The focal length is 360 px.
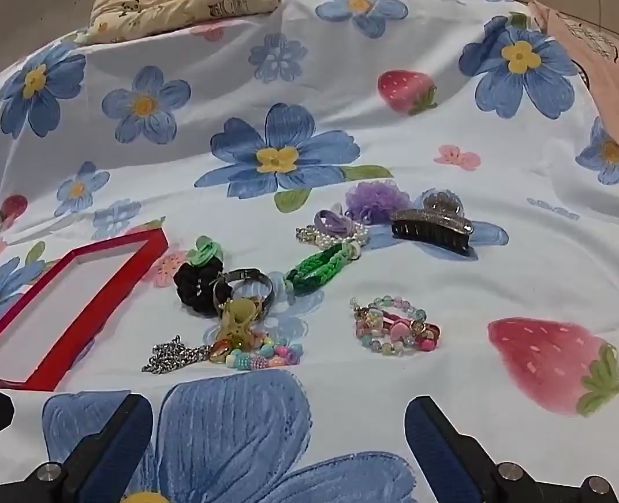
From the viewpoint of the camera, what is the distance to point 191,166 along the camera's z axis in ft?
2.115

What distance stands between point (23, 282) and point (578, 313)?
0.761 metres

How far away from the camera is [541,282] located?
0.931 ft

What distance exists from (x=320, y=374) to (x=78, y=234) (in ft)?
1.913

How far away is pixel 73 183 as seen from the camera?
0.647 metres

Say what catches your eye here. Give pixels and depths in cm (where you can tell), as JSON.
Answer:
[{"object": "silver chain", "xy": [172, 355]}, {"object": "purple pom-pom", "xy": [375, 199], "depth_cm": 41.4}, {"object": "green braided band", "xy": [317, 265]}, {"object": "pastel bead bracelet", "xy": [392, 326]}, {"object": "black scrunchie", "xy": [197, 280], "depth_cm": 35.8}, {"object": "empty red-rimmed tray", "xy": [107, 303], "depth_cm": 34.5}]

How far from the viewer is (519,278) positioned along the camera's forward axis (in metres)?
0.293

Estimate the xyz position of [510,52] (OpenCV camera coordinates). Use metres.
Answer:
(0.396, -0.402, 0.537)

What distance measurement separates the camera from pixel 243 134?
2.139ft

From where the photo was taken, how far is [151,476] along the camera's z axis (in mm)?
166

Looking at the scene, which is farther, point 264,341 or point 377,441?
point 264,341

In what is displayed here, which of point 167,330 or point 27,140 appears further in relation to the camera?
point 27,140

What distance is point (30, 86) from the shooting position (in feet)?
1.806

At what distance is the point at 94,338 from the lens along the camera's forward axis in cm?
31.6

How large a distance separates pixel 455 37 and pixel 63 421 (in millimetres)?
828

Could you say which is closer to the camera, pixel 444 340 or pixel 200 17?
pixel 444 340

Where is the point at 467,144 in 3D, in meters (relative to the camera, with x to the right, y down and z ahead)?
(0.282, -0.198, 0.574)

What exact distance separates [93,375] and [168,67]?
0.593 metres
